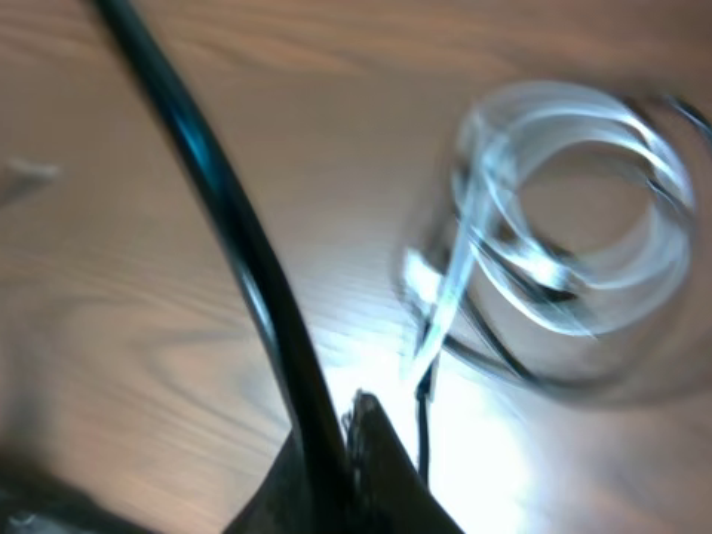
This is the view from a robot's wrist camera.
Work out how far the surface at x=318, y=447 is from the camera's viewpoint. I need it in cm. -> 7.2 centimeters
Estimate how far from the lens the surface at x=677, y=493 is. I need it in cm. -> 26.7 centimeters
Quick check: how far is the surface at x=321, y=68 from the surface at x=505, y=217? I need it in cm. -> 14.5 centimeters
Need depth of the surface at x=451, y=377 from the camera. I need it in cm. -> 30.1 centimeters
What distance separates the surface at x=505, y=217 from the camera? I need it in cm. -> 27.7 centimeters
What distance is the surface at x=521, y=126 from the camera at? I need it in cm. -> 26.7 centimeters
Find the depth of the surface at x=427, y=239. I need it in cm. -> 29.3 centimeters
